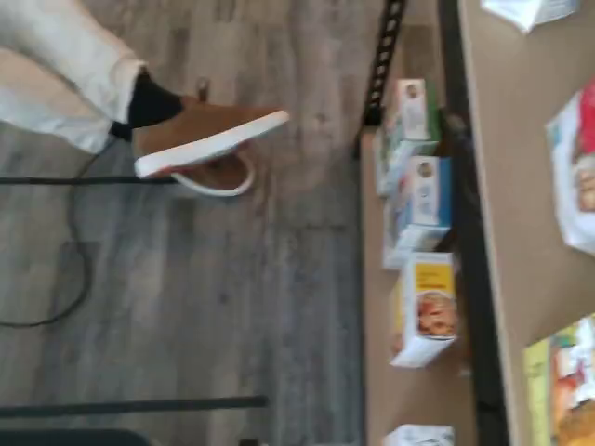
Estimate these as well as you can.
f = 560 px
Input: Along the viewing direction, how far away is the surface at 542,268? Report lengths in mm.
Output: 362 millimeters.
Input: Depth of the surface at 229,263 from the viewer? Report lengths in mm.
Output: 1147 millimeters.
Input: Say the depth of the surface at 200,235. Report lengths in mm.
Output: 1173 millimeters.
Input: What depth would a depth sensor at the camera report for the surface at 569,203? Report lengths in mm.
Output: 359 millimeters.
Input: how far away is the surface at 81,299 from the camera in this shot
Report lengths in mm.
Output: 1109 millimeters.
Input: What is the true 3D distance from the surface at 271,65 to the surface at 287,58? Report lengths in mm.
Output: 46 millimeters.
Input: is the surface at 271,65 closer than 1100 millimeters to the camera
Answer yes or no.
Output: No.
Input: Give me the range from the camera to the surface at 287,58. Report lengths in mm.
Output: 1391 millimeters.
